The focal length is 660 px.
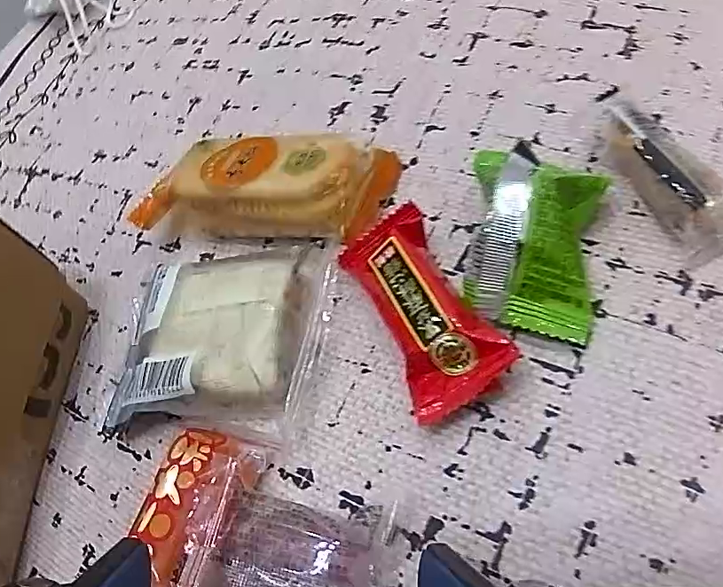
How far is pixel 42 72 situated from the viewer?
403 millimetres

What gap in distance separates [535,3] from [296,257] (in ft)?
0.542

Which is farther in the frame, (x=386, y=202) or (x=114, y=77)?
(x=114, y=77)

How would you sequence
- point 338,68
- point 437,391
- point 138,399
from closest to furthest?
point 437,391 < point 138,399 < point 338,68

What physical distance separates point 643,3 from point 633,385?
0.590 ft

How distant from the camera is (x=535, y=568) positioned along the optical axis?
0.516ft

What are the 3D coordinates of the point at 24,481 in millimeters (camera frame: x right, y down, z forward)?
(-127, 69, 220)

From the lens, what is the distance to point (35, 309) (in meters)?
0.233

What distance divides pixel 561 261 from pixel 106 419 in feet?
0.542

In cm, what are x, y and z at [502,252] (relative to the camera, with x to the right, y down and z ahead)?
(4.0, -1.2, 18.4)

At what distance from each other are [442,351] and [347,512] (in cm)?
5.4

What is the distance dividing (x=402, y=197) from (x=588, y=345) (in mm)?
90

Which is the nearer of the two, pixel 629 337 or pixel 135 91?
pixel 629 337

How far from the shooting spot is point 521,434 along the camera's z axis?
17.8 centimetres

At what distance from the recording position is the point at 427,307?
19.1 centimetres

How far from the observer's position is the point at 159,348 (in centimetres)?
21.9

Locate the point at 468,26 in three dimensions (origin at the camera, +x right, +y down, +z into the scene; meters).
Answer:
(0.050, -0.120, 0.278)

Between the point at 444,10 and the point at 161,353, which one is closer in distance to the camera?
the point at 161,353

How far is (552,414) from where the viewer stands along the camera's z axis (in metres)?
0.178

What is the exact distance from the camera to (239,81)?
1.023 feet

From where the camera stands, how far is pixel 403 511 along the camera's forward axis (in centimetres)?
17.9

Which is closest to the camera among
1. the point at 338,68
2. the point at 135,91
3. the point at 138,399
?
the point at 138,399

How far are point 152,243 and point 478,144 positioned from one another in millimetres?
143
